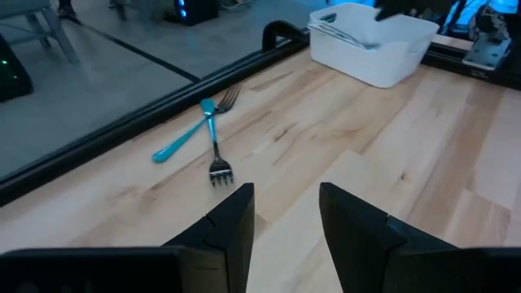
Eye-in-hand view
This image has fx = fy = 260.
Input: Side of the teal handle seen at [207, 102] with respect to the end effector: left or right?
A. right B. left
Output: B.
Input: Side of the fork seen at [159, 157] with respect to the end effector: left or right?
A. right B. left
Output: B.
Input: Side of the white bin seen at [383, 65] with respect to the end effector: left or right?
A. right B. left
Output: A.
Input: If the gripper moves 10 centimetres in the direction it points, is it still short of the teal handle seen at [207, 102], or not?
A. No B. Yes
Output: B.
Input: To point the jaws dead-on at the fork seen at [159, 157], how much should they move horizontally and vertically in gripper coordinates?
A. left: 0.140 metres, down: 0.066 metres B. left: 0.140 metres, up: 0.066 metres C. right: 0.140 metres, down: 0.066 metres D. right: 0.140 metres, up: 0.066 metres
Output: A.
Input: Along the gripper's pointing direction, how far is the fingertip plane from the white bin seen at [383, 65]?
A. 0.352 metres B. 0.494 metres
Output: A.
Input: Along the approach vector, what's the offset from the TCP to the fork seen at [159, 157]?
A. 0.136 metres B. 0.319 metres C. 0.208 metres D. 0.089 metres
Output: C.
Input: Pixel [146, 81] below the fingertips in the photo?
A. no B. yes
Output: A.
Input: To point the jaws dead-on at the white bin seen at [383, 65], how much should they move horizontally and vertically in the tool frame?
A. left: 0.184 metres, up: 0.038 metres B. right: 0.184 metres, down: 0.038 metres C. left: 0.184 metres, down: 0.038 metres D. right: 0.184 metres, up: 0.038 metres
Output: D.
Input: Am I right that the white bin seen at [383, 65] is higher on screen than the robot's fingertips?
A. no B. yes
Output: B.
